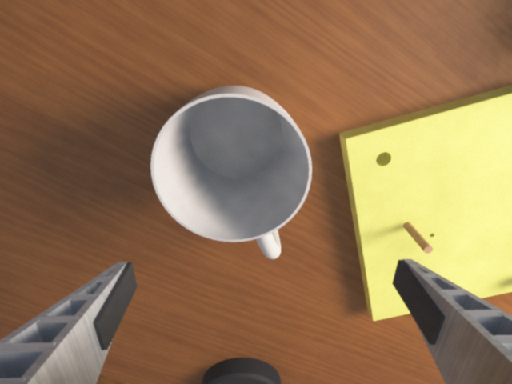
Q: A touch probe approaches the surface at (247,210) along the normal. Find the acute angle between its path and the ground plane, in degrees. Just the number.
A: 4
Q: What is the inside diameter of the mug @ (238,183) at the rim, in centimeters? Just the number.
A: 7.4
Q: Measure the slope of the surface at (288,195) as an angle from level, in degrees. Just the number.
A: 87
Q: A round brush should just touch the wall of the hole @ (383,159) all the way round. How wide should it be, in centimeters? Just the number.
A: 1.1
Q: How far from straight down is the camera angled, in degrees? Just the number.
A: 27
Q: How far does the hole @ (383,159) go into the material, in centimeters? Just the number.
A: 0.9
